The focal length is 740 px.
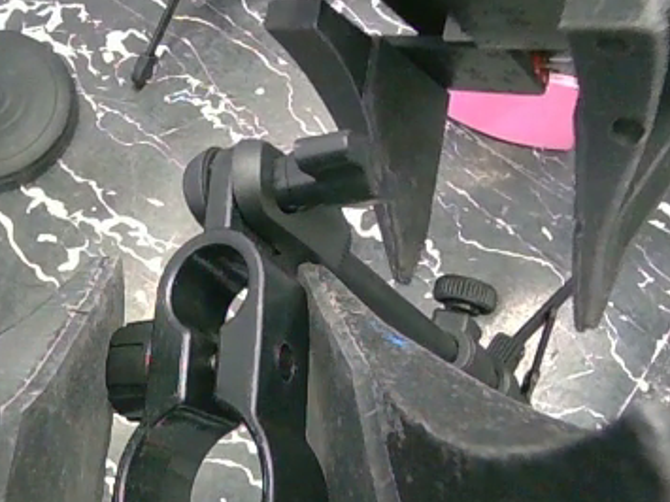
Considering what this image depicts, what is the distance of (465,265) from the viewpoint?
0.473 meters

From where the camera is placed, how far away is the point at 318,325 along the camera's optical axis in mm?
118

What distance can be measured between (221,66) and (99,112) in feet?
0.285

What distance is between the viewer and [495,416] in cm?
7.8

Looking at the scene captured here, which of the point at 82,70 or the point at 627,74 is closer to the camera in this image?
the point at 627,74

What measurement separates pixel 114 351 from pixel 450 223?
367 mm

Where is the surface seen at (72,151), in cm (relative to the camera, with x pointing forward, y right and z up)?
(44.8, -16.6, 6.2)

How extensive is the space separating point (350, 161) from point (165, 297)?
0.039 m

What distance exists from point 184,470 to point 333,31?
143mm

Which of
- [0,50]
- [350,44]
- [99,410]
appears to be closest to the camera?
[99,410]

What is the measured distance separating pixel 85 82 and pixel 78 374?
406 millimetres

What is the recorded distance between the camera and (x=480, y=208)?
485 millimetres

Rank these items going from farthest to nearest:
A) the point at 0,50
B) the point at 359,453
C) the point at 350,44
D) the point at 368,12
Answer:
the point at 368,12, the point at 0,50, the point at 350,44, the point at 359,453

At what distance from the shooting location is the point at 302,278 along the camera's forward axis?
5.33 inches

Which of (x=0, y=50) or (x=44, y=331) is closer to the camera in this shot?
(x=44, y=331)

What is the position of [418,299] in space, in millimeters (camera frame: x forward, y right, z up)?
(461, 48, -28)

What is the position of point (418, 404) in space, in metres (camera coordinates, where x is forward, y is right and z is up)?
(0.080, 0.008, -0.016)

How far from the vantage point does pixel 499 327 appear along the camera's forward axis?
1.529ft

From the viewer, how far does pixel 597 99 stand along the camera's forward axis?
7.96 inches

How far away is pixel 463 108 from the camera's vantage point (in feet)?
1.595

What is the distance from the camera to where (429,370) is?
94 mm

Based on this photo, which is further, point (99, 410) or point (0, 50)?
point (0, 50)

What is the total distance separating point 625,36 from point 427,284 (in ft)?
0.974
